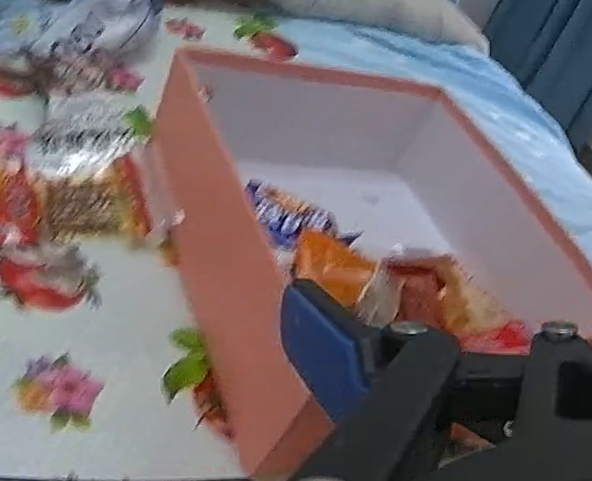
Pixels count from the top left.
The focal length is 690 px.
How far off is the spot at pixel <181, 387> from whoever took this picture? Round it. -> Roughly 18 inches from the viewpoint.
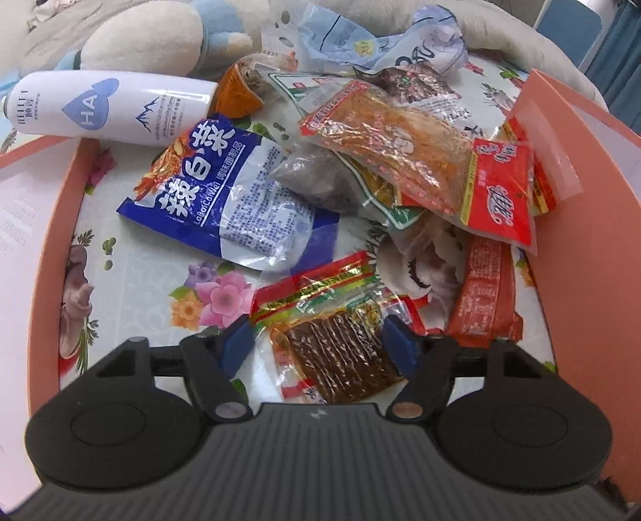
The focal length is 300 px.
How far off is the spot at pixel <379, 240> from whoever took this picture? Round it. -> Roughly 8 inches from the viewpoint.
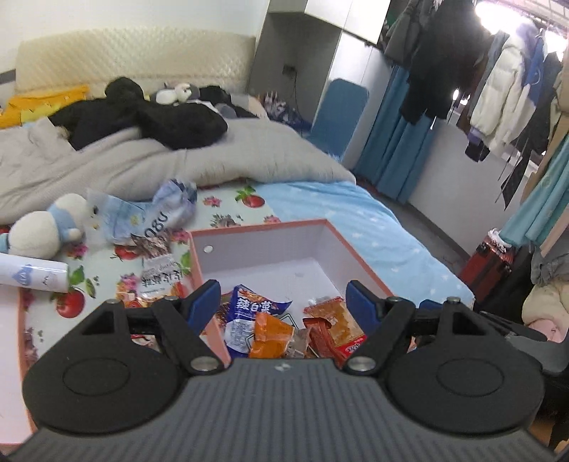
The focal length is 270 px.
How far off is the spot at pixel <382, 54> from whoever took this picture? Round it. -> Roughly 71 inches from the viewpoint.
